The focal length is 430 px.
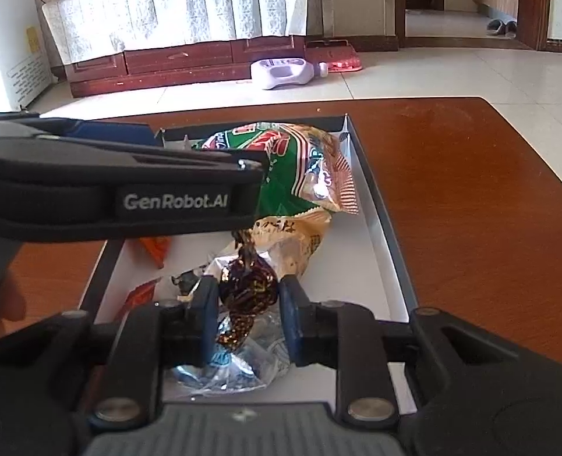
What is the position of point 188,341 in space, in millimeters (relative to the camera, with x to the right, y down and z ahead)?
(-19, 24, 88)

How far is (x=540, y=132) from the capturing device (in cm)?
134.4

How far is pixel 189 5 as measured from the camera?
162.7 centimetres

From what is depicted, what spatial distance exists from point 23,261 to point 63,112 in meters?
1.745

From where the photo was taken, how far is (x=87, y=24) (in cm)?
164.6

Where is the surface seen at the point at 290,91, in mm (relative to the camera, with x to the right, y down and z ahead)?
(43, -559, 1715)

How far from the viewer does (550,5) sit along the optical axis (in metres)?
1.978

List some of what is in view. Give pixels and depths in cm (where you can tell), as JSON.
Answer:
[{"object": "clear blue wrapper", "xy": [233, 363]}, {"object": "brown foil candy", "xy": [247, 290], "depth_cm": 12.7}]

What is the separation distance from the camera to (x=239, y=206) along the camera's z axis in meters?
0.141

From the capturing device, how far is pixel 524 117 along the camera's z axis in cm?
143.9

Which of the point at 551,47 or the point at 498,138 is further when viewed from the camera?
the point at 551,47

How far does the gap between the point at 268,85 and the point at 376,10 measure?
32.80 inches

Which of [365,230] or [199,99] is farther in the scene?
[199,99]

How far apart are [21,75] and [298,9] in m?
1.370

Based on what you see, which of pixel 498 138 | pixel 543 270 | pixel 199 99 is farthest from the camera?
pixel 199 99

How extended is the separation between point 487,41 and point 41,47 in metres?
2.627

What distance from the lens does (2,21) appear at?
1520 millimetres

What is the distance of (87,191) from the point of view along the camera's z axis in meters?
0.107
